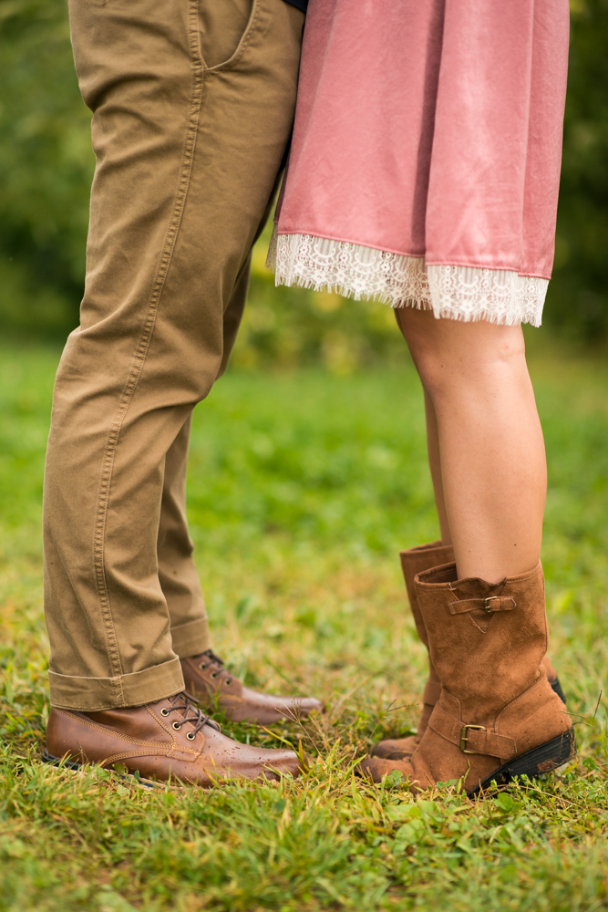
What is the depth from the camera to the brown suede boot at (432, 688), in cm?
356.4
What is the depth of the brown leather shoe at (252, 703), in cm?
364.7
